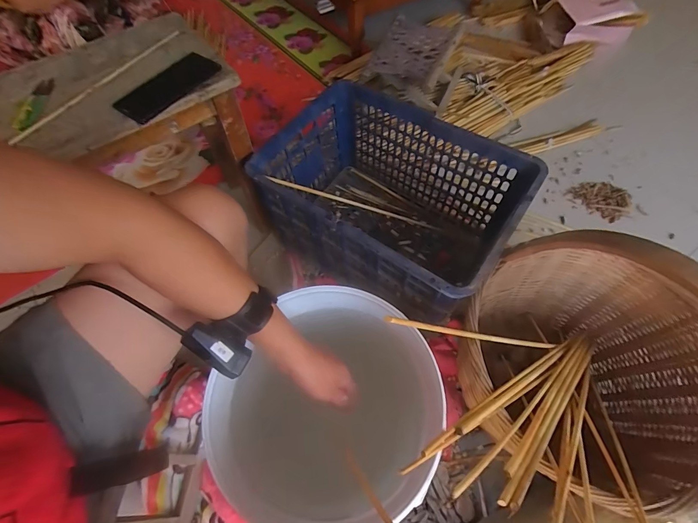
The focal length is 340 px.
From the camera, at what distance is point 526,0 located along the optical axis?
1464 mm

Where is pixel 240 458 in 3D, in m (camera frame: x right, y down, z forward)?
(-0.142, 0.259, 0.443)

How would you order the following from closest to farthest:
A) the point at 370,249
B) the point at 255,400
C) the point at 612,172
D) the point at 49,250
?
the point at 49,250 → the point at 255,400 → the point at 370,249 → the point at 612,172

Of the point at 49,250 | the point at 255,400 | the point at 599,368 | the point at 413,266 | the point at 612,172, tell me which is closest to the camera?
the point at 49,250

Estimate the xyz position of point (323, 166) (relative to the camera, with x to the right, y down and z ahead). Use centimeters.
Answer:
(-6.9, -25.1, 89.5)

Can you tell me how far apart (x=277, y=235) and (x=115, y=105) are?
46.6 centimetres

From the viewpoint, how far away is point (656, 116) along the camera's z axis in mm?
1124

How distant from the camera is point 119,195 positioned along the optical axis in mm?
275

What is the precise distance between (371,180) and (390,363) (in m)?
0.571

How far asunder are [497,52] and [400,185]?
839mm

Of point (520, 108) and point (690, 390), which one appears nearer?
point (690, 390)

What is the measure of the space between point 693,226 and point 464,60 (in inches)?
36.31

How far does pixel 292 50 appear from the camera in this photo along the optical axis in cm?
137.5

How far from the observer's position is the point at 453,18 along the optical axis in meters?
1.293

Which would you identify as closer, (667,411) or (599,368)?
(667,411)

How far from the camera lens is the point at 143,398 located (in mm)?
441

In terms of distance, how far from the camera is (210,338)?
0.347m

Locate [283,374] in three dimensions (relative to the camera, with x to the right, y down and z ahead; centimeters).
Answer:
(-9.1, 15.7, 46.9)

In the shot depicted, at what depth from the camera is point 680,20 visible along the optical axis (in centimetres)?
134.5

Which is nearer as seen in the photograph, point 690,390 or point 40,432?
point 40,432

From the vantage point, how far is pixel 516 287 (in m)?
0.733

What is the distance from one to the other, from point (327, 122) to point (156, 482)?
865 mm

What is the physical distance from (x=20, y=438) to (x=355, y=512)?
14.09 inches
